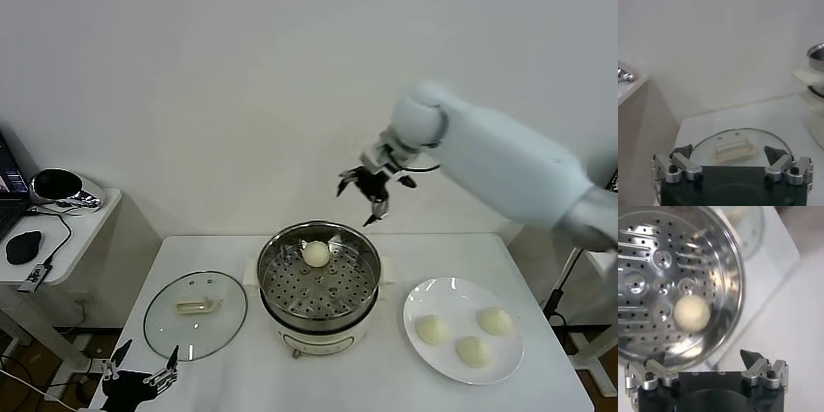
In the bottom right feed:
- the baozi at x=692, y=312 width: 7.6 cm
- the baozi at x=692, y=312 depth: 35.8 cm
